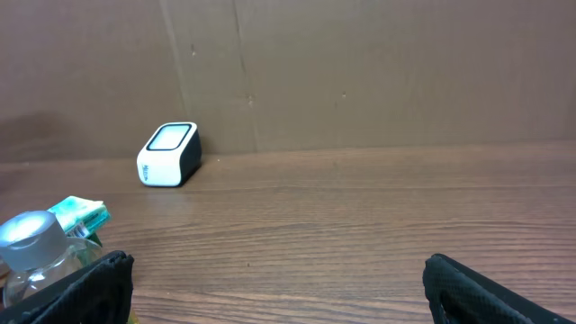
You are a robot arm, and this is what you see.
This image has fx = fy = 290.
### In the camera view, which side of the bottle at 42,255, right or left, faces away from the gripper?
left

### With only the camera's flash as light, would the bottle at 42,255 receive more flash light than the barcode at 76,229?
yes

### Suppose a robot must pull the bottle at 42,255, not push it, so it lines up with the image centre. Which side of the bottle at 42,255 should the gripper hold, left or right?
right

### Is it false that the barcode at 76,229 sits left of the photo's centre?
no

### Suppose the picture is rotated 270 degrees counterclockwise. Is the barcode at 76,229 then in the bottom or top half?
top

